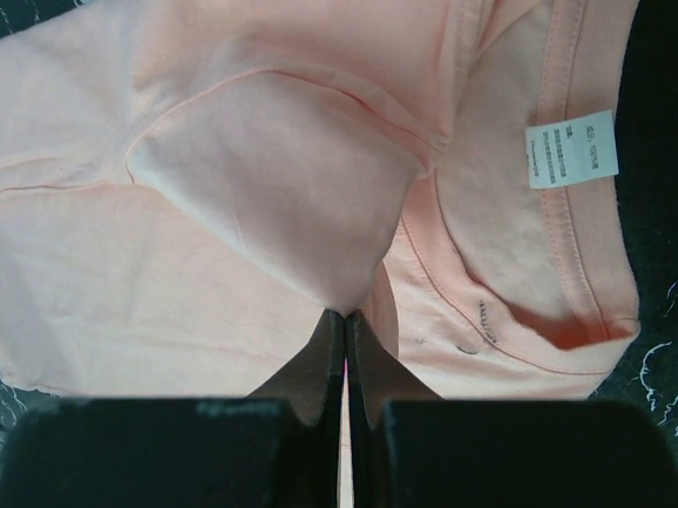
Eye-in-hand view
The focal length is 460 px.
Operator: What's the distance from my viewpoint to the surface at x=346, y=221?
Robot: 16.6 cm.
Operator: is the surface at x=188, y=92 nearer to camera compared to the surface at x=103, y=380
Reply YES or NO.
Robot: YES.
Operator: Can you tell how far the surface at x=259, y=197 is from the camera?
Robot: 18.4 cm.
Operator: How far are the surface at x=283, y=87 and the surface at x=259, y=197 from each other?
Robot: 5.0 cm.
